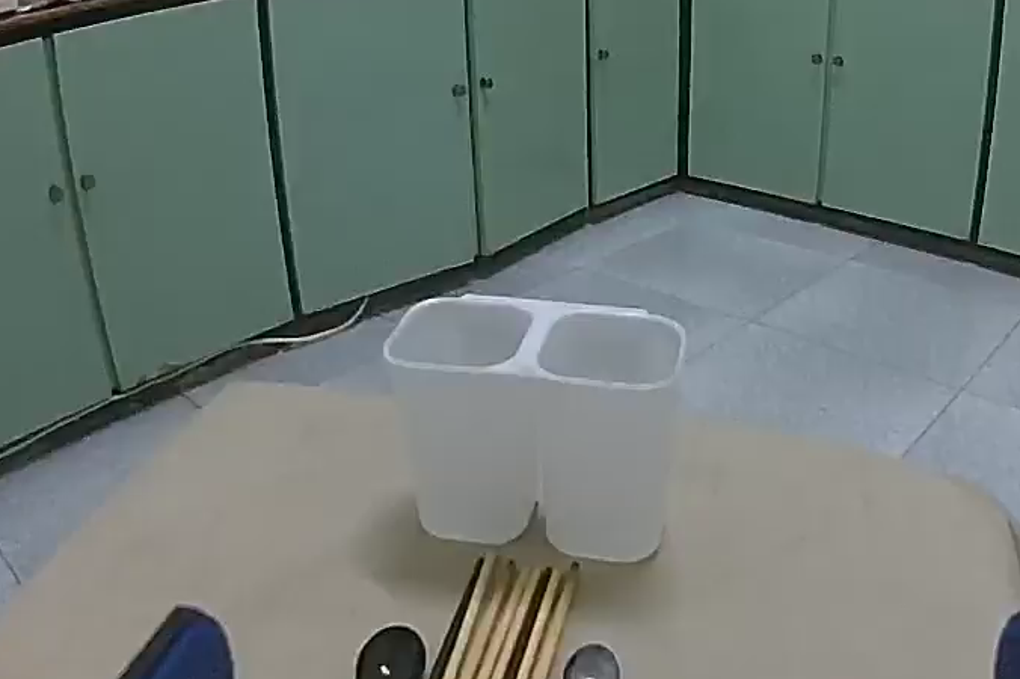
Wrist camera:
Operator: If the metal spoon at (592, 676) rolls and bumps the black spoon at (390, 663), does the black spoon at (390, 663) get pushed right or left as the camera sees it?
Robot: left
Operator: To start with the leftmost of the two items in the image, which should the arm pick up, the black spoon at (390, 663) or the metal spoon at (592, 676)?
Robot: the black spoon
